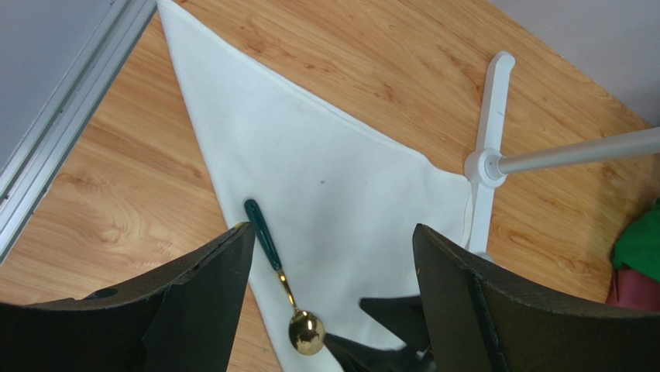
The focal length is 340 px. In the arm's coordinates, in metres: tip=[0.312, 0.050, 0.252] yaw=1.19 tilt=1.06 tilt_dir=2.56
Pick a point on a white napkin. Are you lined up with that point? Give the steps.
White napkin: at (345, 187)
Where the gripper would land, going straight down: (260, 233)
Gap right in the picture ≈ 0.101 m
Gap up in the picture ≈ 0.058 m
Picture right, in the arm's axes = (cos(yaw), sin(yaw)) = (cos(1.19), sin(1.19)) = (0.372, 0.928)
Picture up, in the arm's axes = (-sin(yaw), cos(yaw)) = (-0.928, 0.372)
Move = gap right × picture right + gap up × picture up = 0.101 × (0.372, 0.928) + 0.058 × (-0.928, 0.372) = (-0.016, 0.115) m
Target = tip + move = (0.312, 0.050) + (-0.016, 0.115) = (0.296, 0.165) m
Length of the move = √((-0.016)² + 0.115²) = 0.116 m
Lined up (within 0.02 m)? 0.116 ≥ 0.02, so no
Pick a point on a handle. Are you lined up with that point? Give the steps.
Handle: at (264, 240)
Where the gripper would land, going straight down: (260, 233)
Gap right in the picture ≈ 0.003 m
Gap up in the picture ≈ -0.008 m
Picture right, in the arm's axes = (cos(yaw), sin(yaw)) = (cos(1.19), sin(1.19)) = (0.372, 0.928)
Picture up, in the arm's axes = (-sin(yaw), cos(yaw)) = (-0.928, 0.372)
Move = gap right × picture right + gap up × picture up = 0.003 × (0.372, 0.928) + (-0.008) × (-0.928, 0.372) = (0.009, 0.000) m
Target = tip + move = (0.312, 0.050) + (0.009, 0.000) = (0.321, 0.050) m
Length of the move = √(0.009² + 0.000²) = 0.009 m
Lined up (within 0.02 m)? 0.009 < 0.02, so yes
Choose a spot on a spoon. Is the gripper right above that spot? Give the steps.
Spoon: at (305, 327)
Where the gripper would land, going straight down: (260, 233)
Gap right in the picture ≈ 0.054 m
Gap up in the picture ≈ -0.105 m
Picture right, in the arm's axes = (cos(yaw), sin(yaw)) = (cos(1.19), sin(1.19)) = (0.372, 0.928)
Picture up, in the arm's axes = (-sin(yaw), cos(yaw)) = (-0.928, 0.372)
Move = gap right × picture right + gap up × picture up = 0.054 × (0.372, 0.928) + (-0.105) × (-0.928, 0.372) = (0.118, 0.011) m
Target = tip + move = (0.312, 0.050) + (0.118, 0.011) = (0.430, 0.061) m
Length of the move = √(0.118² + 0.011²) = 0.119 m
Lined up (within 0.02 m)? 0.119 ≥ 0.02, so no
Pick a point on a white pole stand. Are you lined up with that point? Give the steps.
White pole stand: at (489, 166)
Where the gripper would land, going straight down: (260, 233)
Gap right in the picture ≈ 0.304 m
Gap up in the picture ≈ 0.097 m
Picture right, in the arm's axes = (cos(yaw), sin(yaw)) = (cos(1.19), sin(1.19)) = (0.372, 0.928)
Picture up, in the arm's axes = (-sin(yaw), cos(yaw)) = (-0.928, 0.372)
Move = gap right × picture right + gap up × picture up = 0.304 × (0.372, 0.928) + 0.097 × (-0.928, 0.372) = (0.023, 0.318) m
Target = tip + move = (0.312, 0.050) + (0.023, 0.318) = (0.335, 0.368) m
Length of the move = √(0.023² + 0.318²) = 0.319 m
Lined up (within 0.02 m)? 0.319 ≥ 0.02, so no
